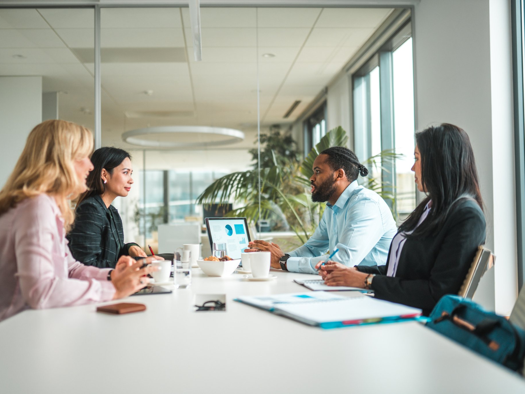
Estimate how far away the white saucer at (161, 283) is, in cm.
166.9
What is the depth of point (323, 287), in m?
1.610
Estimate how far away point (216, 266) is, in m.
1.892
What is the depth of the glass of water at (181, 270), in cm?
158.0
